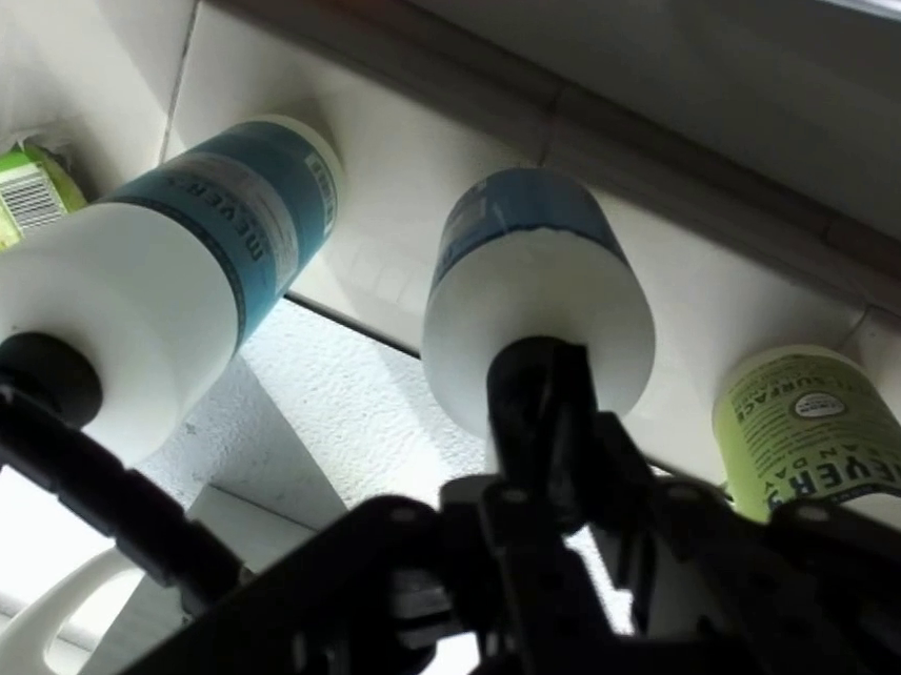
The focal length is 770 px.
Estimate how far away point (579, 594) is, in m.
0.095
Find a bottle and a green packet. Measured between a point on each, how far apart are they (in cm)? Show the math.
Bottle: at (152, 277), depth ≈ 19.3 cm
Green packet: at (16, 192), depth ≈ 33.8 cm
Gap across the image ≈ 12.1 cm
Depth gap = 33.8 - 19.3 = 14.5 cm
Straight-line distance = √(gap across the image² + depth gap²) = √(12.1² + 14.5²) = 18.9 cm
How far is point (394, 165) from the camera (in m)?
0.330
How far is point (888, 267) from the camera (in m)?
0.388
